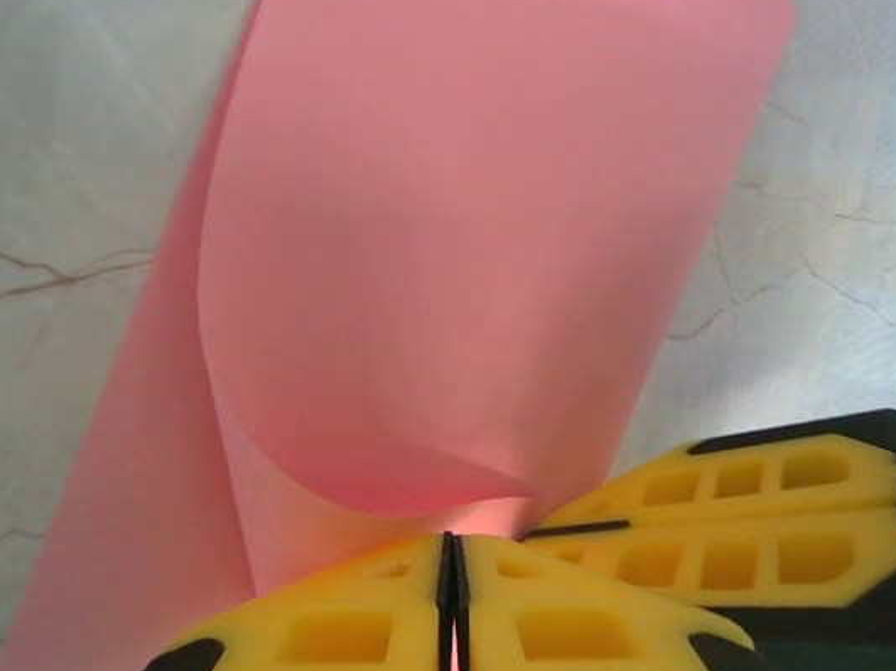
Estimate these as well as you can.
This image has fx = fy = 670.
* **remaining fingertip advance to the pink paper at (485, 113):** 3 centimeters
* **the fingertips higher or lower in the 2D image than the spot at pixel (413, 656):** higher
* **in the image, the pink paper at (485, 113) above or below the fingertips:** above
